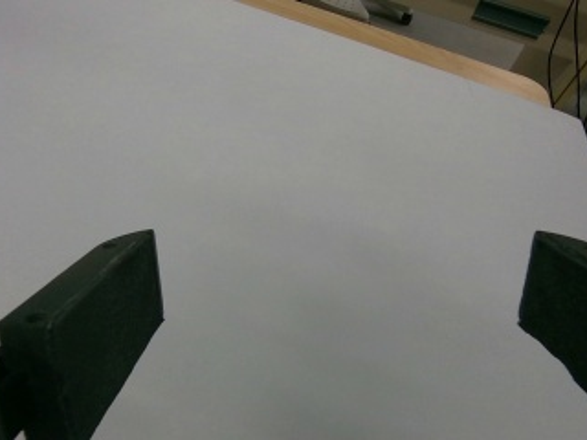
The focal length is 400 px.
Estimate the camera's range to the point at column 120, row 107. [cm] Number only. 23.4
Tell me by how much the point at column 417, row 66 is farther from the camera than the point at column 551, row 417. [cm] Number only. 17.8
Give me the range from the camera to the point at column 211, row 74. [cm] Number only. 27.3
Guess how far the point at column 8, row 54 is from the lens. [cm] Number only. 25.1
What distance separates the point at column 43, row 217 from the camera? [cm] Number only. 17.7
